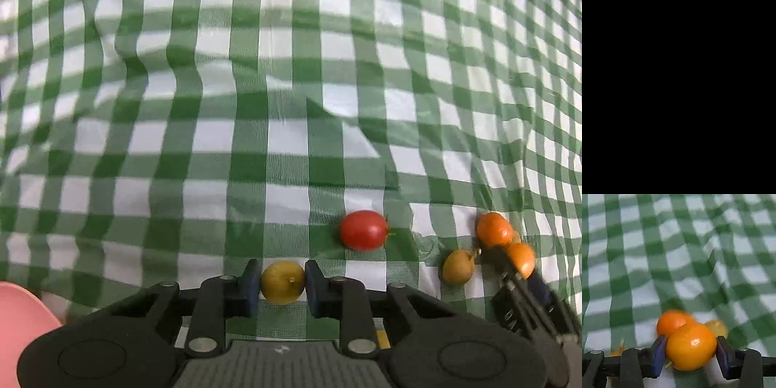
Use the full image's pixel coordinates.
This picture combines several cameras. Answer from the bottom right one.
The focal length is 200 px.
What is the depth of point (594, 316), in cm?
21.4
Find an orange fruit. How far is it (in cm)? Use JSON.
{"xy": [690, 346], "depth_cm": 12.3}
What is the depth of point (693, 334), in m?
0.127
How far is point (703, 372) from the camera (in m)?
0.161
